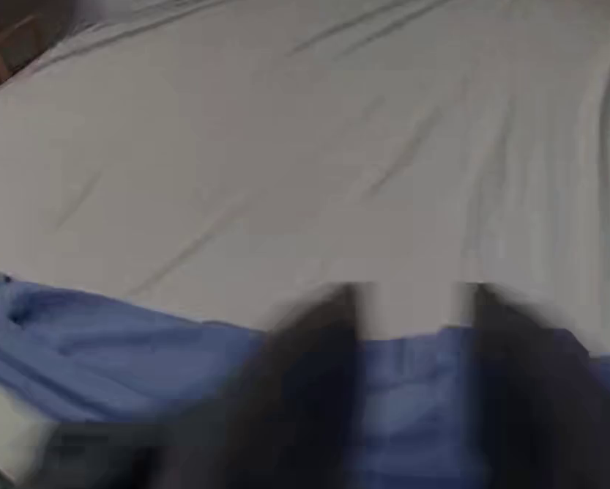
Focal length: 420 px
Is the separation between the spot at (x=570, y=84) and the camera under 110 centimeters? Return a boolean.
true
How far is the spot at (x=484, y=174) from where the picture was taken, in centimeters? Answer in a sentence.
In this image, the depth of the spot at (x=484, y=174) is roughly 44.0 centimeters.
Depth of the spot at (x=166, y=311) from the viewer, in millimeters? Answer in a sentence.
From the lens, the spot at (x=166, y=311) is about 420 millimeters away.
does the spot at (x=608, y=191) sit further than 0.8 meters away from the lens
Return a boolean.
false
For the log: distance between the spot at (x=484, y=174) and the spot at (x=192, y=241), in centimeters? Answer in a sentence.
The segment joining the spot at (x=484, y=174) and the spot at (x=192, y=241) has a length of 34.1 centimeters.
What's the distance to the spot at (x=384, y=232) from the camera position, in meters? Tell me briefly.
The depth of the spot at (x=384, y=232) is 0.425 meters.
